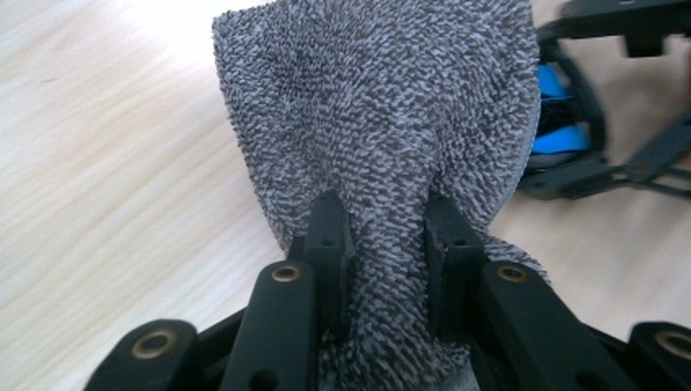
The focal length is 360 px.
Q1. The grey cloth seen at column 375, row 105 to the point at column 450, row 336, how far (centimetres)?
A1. 5.6cm.

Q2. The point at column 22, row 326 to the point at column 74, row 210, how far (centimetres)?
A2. 5.7cm.

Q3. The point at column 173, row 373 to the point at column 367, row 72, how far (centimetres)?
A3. 7.6cm.

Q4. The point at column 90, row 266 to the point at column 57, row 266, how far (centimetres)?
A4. 1.6cm.

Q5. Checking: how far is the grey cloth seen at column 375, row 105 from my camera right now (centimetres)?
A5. 8.7cm.

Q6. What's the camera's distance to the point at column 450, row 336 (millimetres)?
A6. 74mm.

